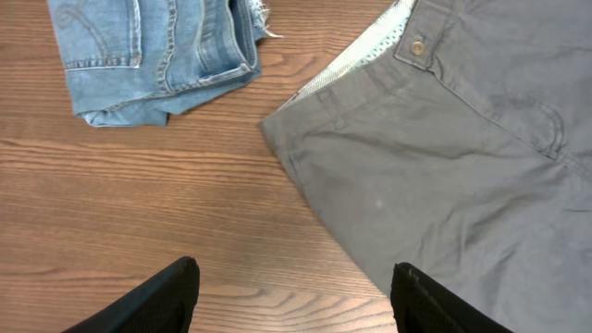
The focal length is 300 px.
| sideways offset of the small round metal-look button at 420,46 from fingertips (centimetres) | right 14.3 |
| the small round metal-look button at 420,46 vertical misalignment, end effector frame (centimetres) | up 4.5 |
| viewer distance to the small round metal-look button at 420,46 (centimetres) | 34.6 |
